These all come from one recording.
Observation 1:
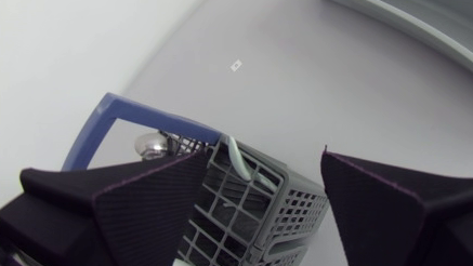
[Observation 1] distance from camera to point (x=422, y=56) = 8.1 inches.
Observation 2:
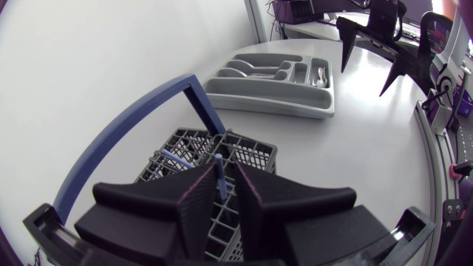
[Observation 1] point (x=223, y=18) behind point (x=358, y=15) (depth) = 7.2 inches.
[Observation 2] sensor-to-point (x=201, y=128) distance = 16.6 inches.
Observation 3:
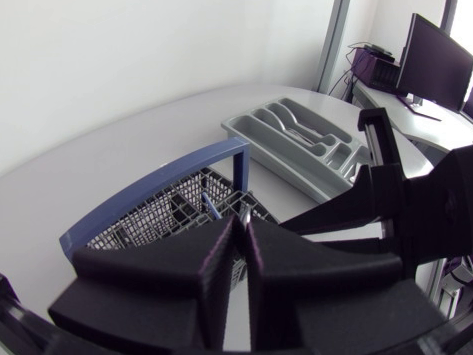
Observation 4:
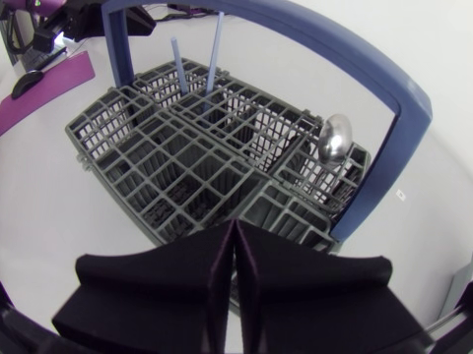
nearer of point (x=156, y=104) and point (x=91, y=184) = Point (x=156, y=104).
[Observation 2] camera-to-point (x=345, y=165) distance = 9.2 inches.
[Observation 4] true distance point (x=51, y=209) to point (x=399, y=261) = 18.4 inches.
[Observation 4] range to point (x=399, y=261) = 8.6 inches.
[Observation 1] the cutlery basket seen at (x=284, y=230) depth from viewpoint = 6.7 inches.
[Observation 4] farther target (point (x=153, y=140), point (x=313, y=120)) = Point (x=313, y=120).
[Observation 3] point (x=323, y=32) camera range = 41.6 inches.
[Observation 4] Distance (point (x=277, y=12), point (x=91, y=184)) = 11.6 inches.
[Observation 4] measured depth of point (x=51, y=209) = 9.0 inches.
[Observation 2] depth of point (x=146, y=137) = 18.1 inches.
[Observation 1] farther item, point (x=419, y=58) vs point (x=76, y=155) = Point (x=419, y=58).
